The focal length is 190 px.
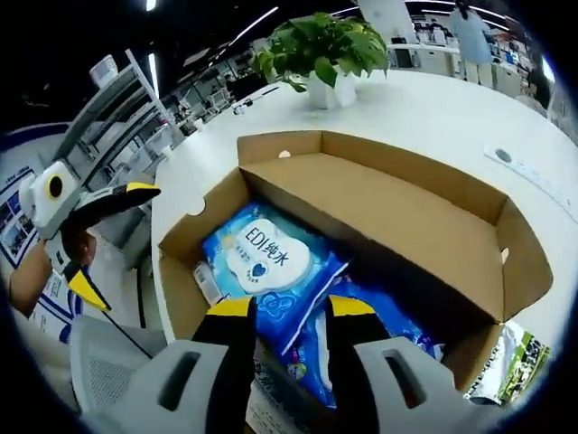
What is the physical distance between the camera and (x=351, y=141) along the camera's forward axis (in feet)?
0.839

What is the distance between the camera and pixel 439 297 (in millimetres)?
76

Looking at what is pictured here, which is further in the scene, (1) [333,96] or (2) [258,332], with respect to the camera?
(1) [333,96]

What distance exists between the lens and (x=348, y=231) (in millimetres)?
121

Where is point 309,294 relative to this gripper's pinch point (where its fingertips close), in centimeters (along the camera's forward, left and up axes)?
(1.2, -0.4, -0.8)

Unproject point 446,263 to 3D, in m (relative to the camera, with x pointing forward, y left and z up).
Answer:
(0.080, -0.090, -0.029)

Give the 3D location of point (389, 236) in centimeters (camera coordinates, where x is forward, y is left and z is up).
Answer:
(10.6, -6.2, -1.4)

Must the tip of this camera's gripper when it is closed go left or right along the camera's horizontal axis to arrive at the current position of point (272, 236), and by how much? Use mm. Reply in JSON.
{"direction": "left", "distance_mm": 30}

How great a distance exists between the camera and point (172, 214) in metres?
0.448

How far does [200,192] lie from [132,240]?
5.143ft

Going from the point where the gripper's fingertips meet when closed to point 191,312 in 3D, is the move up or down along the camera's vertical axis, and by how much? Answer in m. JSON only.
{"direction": "down", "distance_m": 0.045}

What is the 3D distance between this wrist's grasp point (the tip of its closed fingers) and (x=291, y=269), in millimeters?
37

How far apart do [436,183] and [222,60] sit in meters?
6.923

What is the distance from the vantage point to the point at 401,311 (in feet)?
0.328

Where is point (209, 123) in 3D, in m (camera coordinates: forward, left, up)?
(1.210, 0.600, 0.671)

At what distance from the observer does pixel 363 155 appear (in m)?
0.248

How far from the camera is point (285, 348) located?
0.385 feet

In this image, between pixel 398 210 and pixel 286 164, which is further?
pixel 286 164

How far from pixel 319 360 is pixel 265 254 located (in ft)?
0.375

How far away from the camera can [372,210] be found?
13.5 cm

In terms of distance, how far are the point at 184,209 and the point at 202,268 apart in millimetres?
271

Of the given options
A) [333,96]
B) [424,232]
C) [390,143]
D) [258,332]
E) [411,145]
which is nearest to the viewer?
[424,232]

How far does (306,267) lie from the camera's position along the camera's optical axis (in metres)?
0.159

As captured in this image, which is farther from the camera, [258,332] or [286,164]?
[286,164]

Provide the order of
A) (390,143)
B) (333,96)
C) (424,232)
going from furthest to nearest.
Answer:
(333,96) > (390,143) > (424,232)

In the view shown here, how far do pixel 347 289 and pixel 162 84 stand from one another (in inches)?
269.10

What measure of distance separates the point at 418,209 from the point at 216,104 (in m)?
5.501
